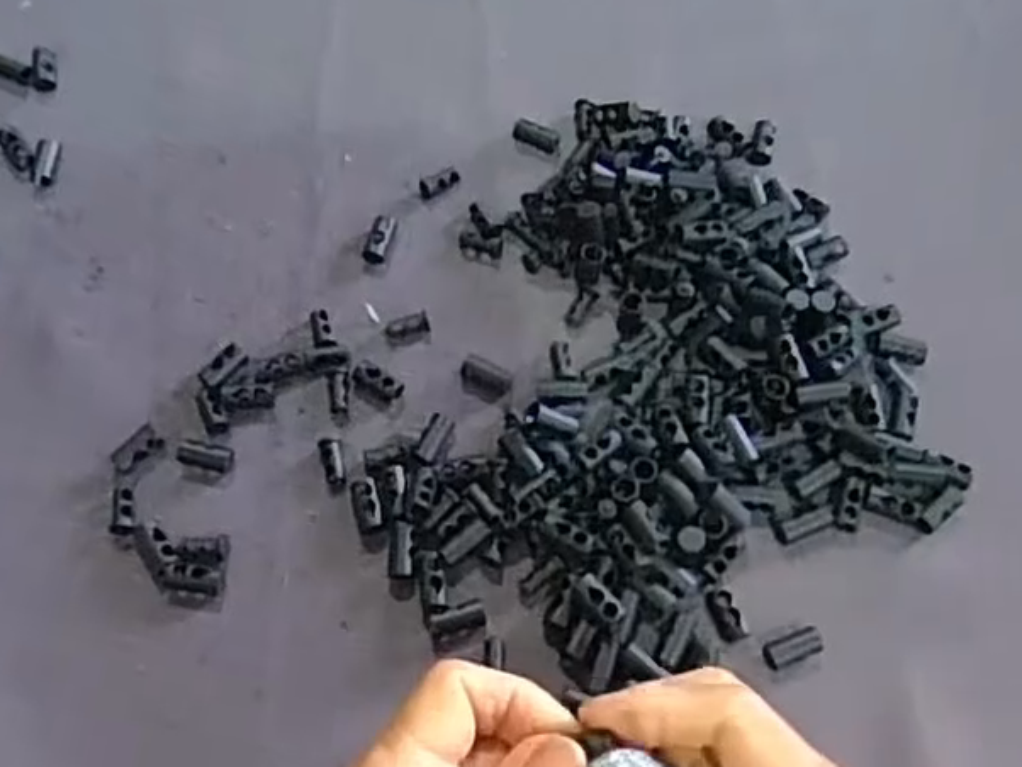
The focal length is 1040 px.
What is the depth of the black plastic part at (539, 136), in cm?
42.2
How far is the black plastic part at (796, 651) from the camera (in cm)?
33.6
